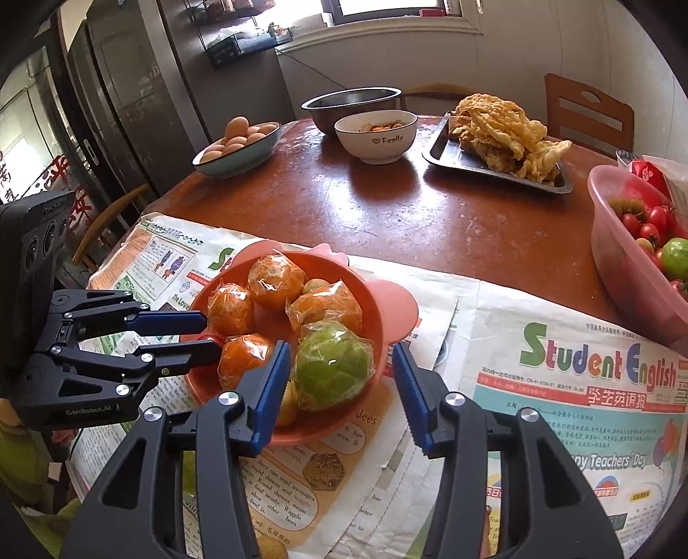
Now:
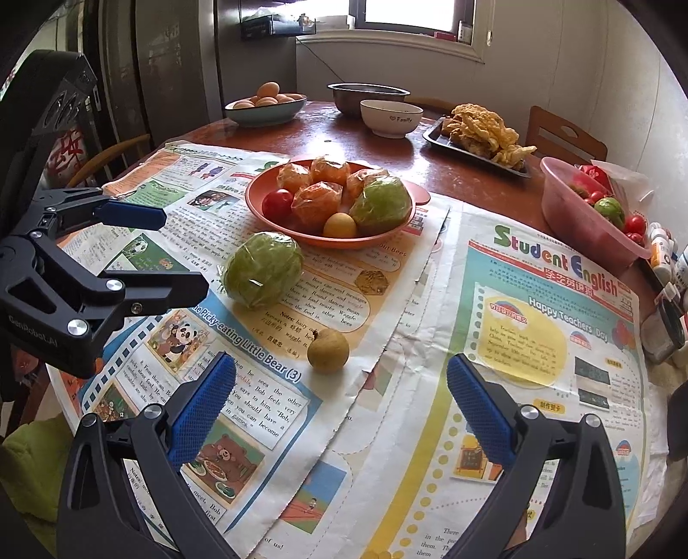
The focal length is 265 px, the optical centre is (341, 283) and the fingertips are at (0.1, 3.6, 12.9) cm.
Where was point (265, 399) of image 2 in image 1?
out of view
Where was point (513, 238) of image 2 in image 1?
[550, 345]
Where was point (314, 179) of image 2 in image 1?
[252, 307]
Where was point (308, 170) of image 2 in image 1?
[244, 292]
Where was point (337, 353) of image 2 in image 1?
out of view
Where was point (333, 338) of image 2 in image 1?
[267, 550]
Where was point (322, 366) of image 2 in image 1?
out of view
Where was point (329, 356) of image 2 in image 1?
out of view
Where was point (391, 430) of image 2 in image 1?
out of view
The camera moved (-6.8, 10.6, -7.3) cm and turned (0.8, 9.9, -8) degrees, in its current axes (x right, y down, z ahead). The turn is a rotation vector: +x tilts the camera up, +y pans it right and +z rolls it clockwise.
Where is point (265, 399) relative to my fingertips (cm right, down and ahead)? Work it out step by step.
In image 1: out of view, so can't triangulate
Depth ≈ 13.2 cm
Right of the camera ≈ -4.2 cm
Down from the camera ≈ 6.4 cm
Offset = (right, down, depth) − fingertips = (-4.2, 6.4, 13.2) − (0.1, 3.6, 12.9) = (-4.3, 2.8, 0.3) cm
Would closing now pinch that exact spot? no
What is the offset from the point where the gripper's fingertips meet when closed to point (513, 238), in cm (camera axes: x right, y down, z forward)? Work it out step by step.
In image 1: (550, 345)
Lens distortion: too large to triangulate
Depth ≈ 22.5 cm
Right of the camera ≈ 17.6 cm
Down from the camera ≈ -4.6 cm
Offset = (right, down, depth) − fingertips = (17.6, -4.6, 22.5) − (0.1, 3.6, 12.9) = (17.5, -8.2, 9.6) cm
Would closing now pinch that exact spot? no
